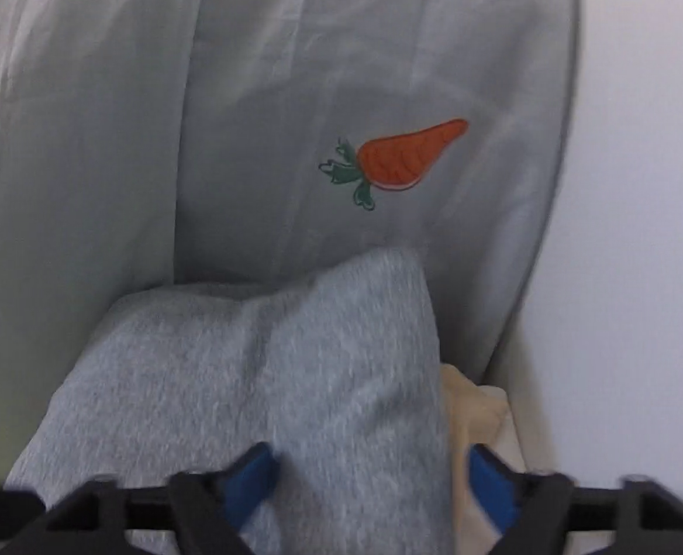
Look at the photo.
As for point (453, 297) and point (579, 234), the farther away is point (453, 297).
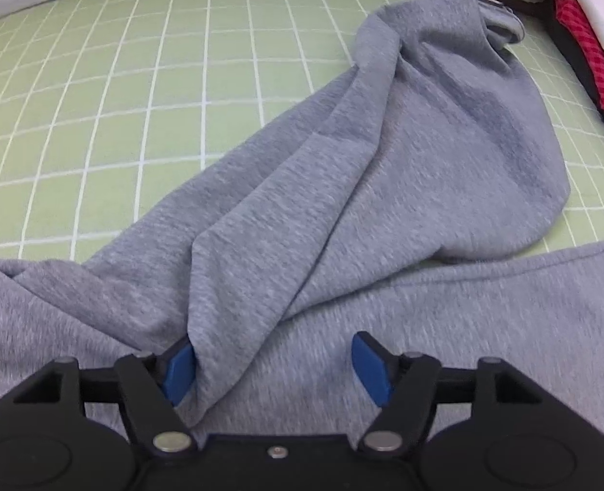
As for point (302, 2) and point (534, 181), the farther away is point (302, 2).
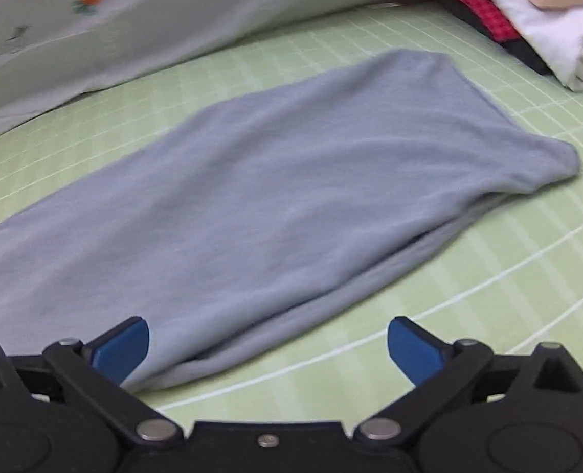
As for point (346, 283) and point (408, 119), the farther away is point (408, 119).
